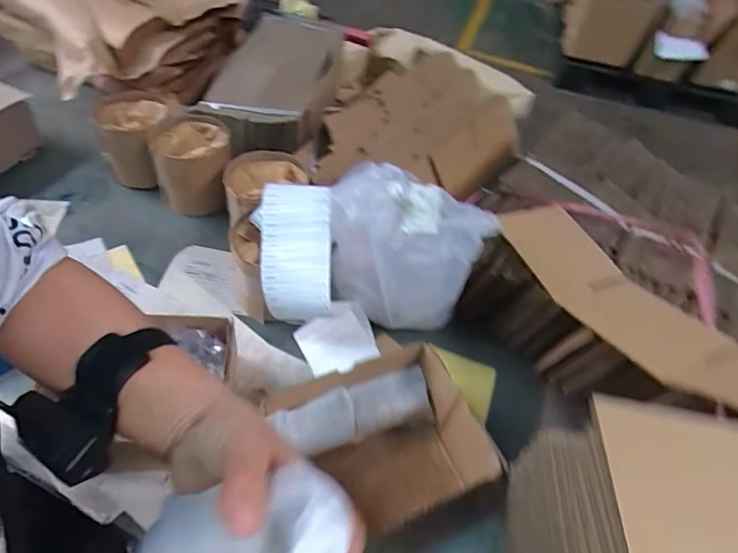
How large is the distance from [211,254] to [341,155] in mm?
270

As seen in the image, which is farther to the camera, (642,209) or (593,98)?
(593,98)

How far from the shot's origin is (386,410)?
51.7 cm

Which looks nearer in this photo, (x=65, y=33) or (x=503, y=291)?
(x=503, y=291)

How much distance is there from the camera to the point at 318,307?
20.48 inches

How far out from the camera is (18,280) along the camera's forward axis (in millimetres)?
292

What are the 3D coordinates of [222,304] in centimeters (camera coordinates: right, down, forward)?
(-20.7, 3.9, 63.0)

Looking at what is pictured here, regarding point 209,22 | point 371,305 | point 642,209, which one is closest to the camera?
point 371,305

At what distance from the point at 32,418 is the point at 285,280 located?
0.290 m

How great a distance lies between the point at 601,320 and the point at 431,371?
19.1 centimetres

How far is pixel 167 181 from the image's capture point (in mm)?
712

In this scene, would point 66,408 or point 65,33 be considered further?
point 65,33

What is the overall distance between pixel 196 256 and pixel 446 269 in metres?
0.383

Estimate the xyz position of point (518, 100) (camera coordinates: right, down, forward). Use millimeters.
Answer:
(312, -372, 998)

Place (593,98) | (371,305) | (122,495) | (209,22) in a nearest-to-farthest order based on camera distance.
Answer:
(122,495) < (371,305) < (209,22) < (593,98)

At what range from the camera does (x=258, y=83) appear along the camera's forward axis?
0.863 metres

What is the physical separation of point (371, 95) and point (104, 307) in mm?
695

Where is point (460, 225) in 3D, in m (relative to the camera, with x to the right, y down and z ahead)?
(0.097, -0.055, 0.503)

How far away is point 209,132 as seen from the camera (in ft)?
2.402

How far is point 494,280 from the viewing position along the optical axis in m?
0.591

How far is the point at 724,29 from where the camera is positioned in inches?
88.09

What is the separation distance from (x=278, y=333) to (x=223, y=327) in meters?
0.114

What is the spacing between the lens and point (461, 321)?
25.94 inches
